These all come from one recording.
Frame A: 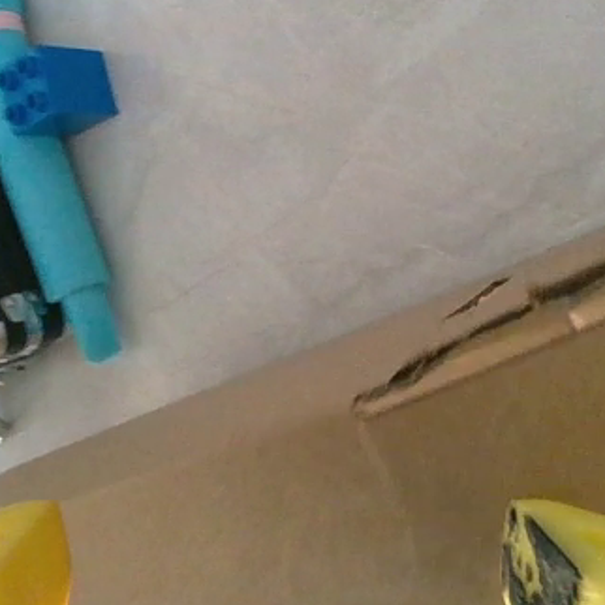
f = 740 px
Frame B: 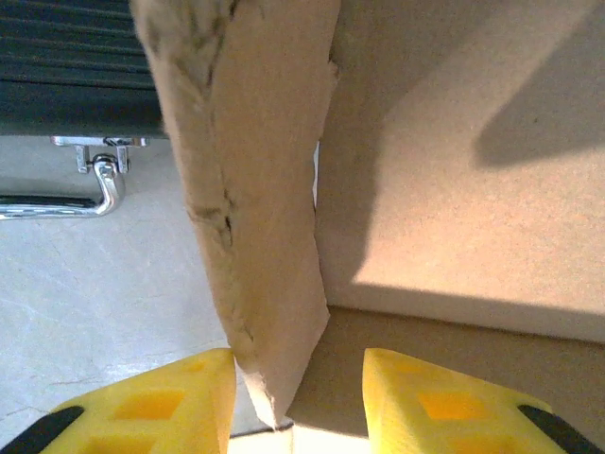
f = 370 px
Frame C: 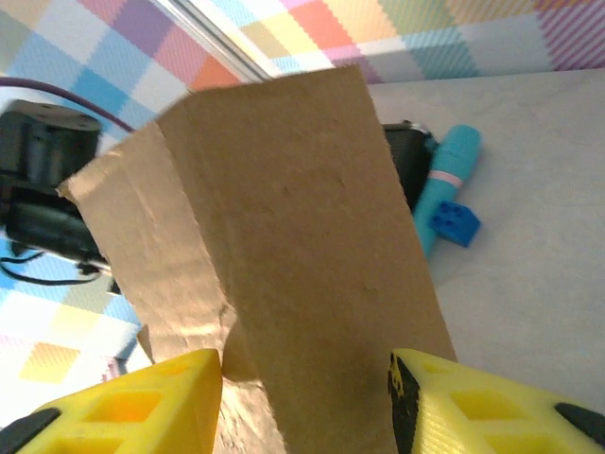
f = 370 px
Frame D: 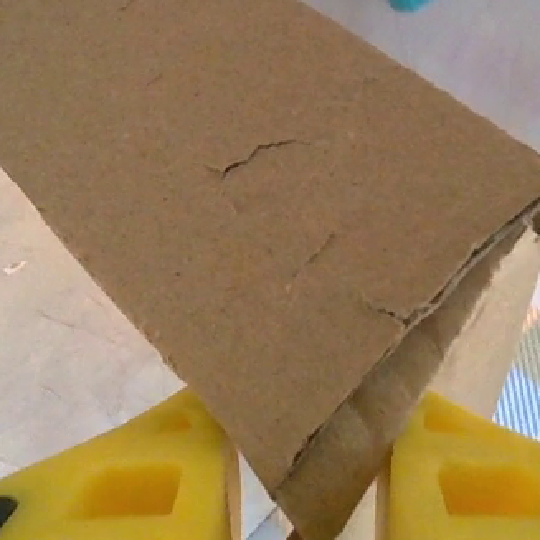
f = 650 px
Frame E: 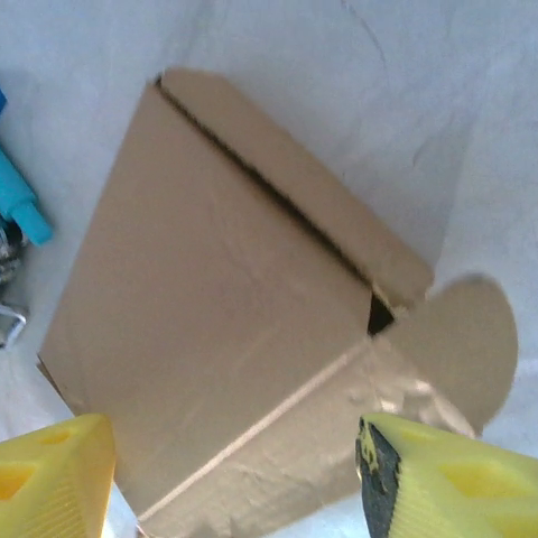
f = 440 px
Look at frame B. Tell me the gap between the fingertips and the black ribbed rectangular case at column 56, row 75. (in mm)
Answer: 110
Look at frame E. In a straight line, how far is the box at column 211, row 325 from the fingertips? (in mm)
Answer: 130
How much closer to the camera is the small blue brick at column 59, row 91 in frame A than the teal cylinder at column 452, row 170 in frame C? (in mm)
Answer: 80
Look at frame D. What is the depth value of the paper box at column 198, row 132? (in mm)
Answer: 93
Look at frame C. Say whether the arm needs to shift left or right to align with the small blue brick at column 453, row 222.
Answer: right
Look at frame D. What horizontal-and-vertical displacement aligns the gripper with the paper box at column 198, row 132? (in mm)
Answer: left: 16, up: 38
